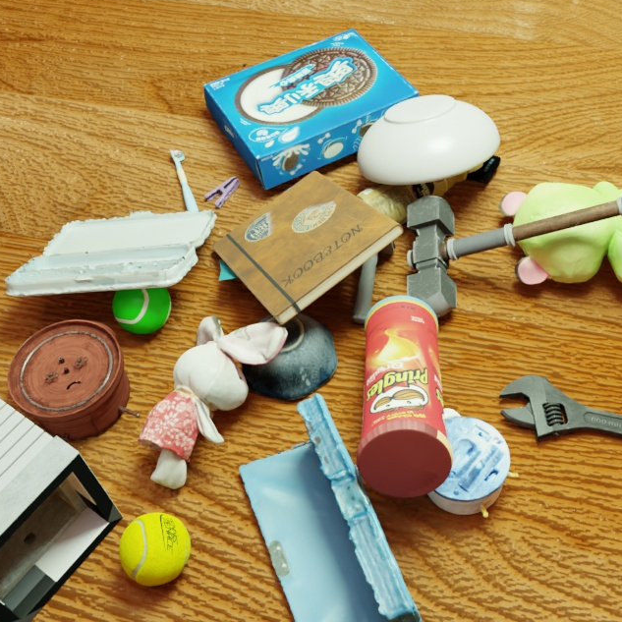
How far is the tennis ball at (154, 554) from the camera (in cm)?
85.0
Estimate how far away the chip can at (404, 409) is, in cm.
89.1
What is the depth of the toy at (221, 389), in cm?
93.5
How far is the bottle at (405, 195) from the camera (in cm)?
111.1
